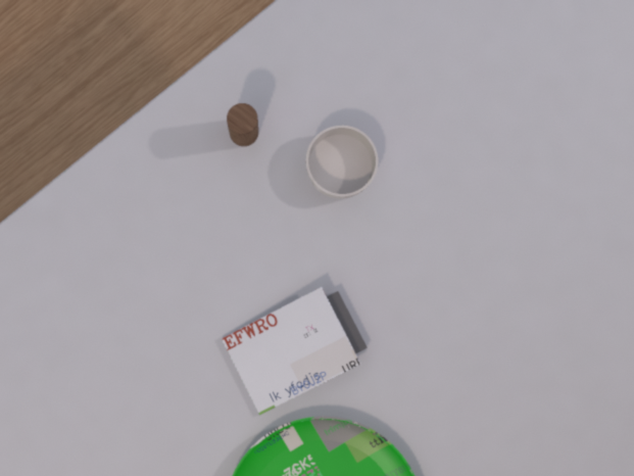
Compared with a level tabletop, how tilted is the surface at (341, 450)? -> 0°
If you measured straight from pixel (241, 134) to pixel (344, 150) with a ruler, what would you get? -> 4 inches
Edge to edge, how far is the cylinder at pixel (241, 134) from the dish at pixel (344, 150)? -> 2 inches
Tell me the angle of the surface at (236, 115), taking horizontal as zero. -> 0°
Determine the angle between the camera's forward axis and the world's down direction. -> 7°
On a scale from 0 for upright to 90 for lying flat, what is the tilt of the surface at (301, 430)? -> 67°
